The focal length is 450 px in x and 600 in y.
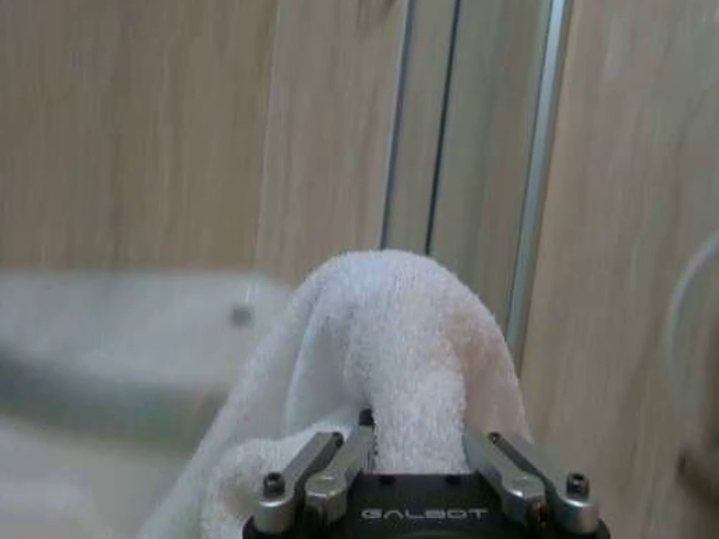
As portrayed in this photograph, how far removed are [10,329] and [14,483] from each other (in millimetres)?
433

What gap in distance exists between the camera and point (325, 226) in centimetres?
115.3

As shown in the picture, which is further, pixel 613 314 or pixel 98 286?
pixel 98 286

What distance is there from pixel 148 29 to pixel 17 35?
0.260 metres

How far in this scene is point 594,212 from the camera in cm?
79.4

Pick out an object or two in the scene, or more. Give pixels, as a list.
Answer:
- white towel [382,339]

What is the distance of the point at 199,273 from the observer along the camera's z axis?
1264mm

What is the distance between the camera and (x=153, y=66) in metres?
1.099

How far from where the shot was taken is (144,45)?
1077mm

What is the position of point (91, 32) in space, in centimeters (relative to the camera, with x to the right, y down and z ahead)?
(-56.3, -37.4, 98.5)

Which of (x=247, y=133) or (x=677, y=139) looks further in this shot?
(x=247, y=133)

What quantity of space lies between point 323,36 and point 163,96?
1.335ft

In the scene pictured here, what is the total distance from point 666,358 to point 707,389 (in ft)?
0.212

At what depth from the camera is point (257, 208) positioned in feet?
4.279

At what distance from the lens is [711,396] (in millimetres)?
686

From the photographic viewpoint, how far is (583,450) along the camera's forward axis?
2.626 ft

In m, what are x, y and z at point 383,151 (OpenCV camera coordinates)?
(0.058, -0.206, 1.053)

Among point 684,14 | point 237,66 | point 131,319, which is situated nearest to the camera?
point 684,14
